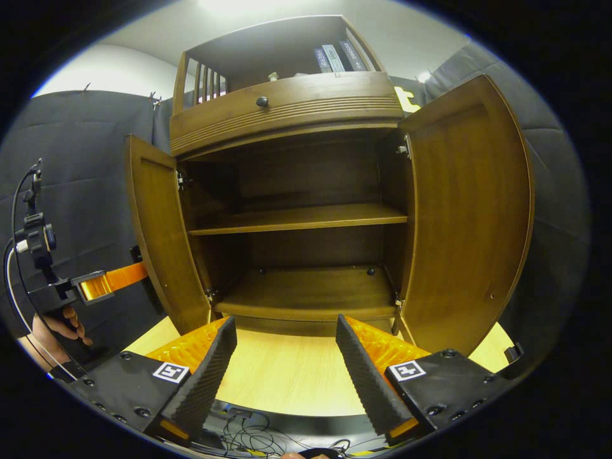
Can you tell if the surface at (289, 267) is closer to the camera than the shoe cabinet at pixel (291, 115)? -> No.
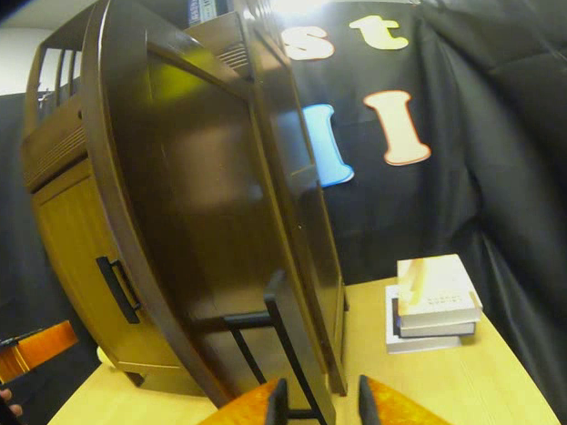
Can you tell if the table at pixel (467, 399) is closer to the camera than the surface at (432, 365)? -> Yes.
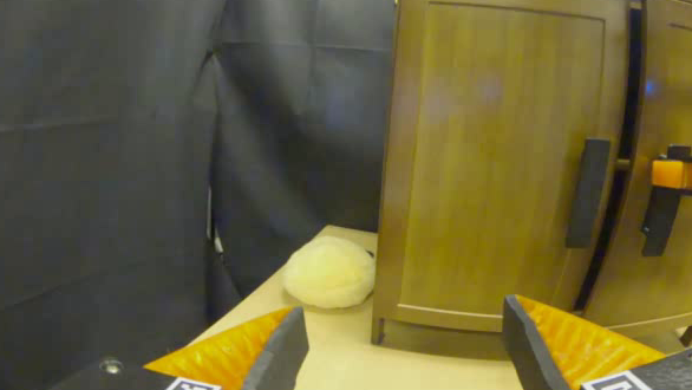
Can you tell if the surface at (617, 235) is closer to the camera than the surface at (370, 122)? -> Yes.
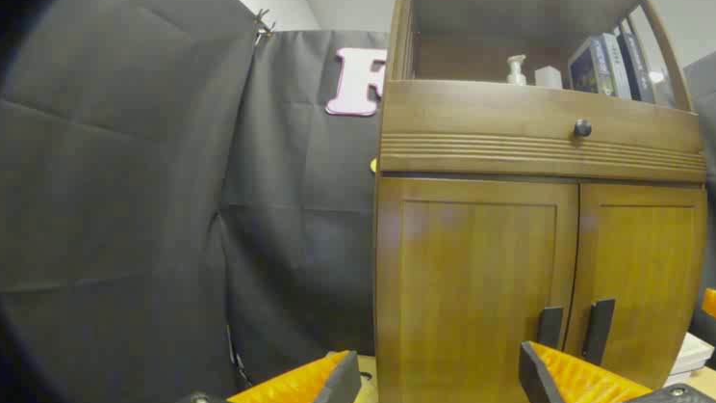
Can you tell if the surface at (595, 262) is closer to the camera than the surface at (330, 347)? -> Yes.
